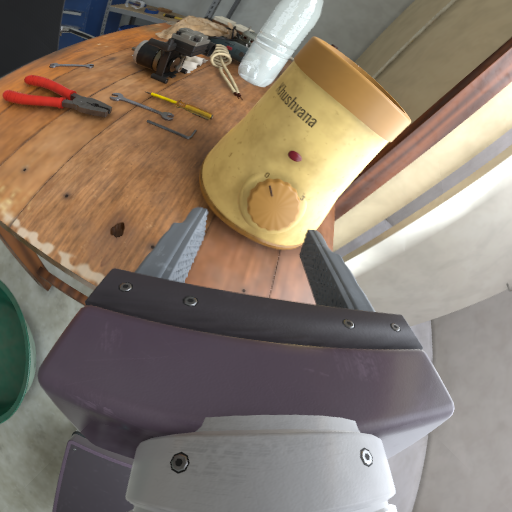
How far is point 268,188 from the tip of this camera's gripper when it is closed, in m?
0.060

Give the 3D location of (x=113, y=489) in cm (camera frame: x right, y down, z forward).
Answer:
(-39.8, 65.2, 36.4)

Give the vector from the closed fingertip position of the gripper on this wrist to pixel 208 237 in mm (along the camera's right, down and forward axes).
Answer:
(-52, -3, 81)

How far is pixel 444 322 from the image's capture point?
1.849 meters

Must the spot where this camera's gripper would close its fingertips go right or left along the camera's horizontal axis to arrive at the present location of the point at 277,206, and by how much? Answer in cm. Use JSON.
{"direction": "right", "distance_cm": 2.1}

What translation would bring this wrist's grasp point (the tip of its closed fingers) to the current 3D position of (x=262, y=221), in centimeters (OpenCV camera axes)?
(0.7, -1.6, 5.4)

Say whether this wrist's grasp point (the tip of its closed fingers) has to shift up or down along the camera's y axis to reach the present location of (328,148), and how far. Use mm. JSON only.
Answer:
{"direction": "up", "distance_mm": 77}

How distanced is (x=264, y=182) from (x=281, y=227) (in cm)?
4.8

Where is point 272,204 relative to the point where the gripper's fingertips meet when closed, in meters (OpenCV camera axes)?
(0.016, -0.032, 0.044)

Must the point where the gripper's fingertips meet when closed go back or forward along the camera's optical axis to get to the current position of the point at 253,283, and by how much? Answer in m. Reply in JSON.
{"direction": "forward", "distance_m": 0.084}

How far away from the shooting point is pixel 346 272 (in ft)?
0.426

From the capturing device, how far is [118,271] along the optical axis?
7.1 cm

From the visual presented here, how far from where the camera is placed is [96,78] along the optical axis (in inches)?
11.07

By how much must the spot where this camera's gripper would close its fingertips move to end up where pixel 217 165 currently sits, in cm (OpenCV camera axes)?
(-4.2, -8.3, 7.0)

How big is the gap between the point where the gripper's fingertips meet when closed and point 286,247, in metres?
0.121

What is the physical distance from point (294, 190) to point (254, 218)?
0.157ft

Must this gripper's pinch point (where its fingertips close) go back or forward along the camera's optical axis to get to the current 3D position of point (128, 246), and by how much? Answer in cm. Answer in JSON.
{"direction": "forward", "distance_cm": 3.1}

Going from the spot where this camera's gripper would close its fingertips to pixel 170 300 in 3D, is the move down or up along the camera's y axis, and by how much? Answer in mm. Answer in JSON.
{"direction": "down", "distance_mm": 31}

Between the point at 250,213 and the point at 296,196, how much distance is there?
0.157 feet

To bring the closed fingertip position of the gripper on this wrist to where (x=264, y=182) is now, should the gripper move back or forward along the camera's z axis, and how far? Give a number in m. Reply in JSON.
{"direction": "forward", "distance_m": 0.041}
